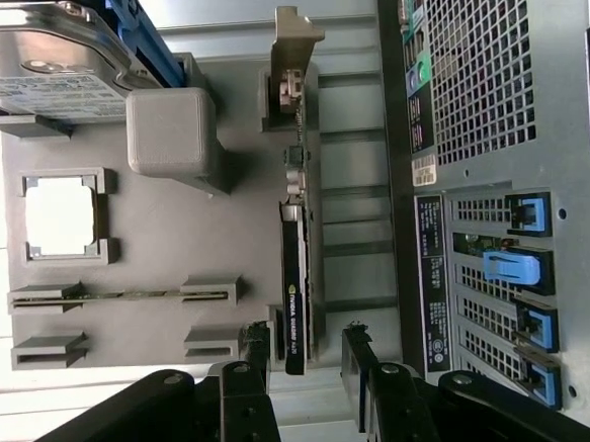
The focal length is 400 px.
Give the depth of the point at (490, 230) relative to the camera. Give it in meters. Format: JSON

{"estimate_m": 0.214}

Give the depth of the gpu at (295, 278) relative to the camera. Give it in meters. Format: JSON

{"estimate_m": 0.201}

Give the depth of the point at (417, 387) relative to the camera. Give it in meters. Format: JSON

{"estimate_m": 0.103}

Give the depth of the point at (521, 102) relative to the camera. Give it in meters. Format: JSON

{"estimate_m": 0.152}

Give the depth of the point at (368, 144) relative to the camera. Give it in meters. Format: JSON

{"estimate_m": 0.280}

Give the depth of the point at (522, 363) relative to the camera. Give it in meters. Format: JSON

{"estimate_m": 0.156}

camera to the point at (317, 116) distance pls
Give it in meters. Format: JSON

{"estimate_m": 0.272}

